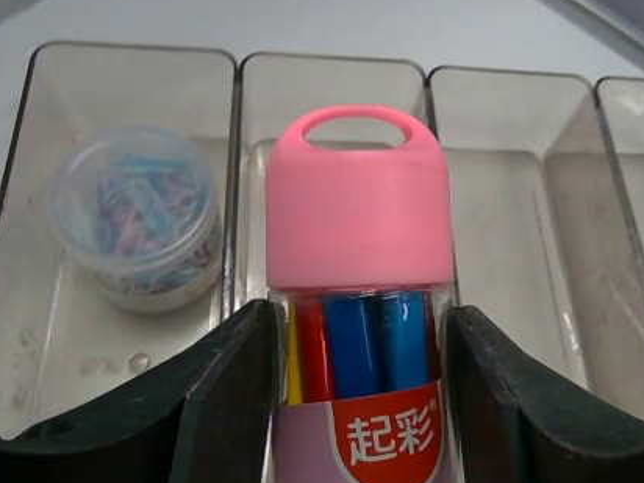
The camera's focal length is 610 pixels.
Need to know how long the blue marker at x=347, y=311 is before moving on. No need to be exact. Reply in plain English. The object referred to as the blue marker at x=347, y=311 is roughly 2 cm long.
Could you estimate how far the blue marker at x=347, y=311 is from the camera? No need to be exact. Reply in plain English. The depth of the blue marker at x=347, y=311 is 12 cm.
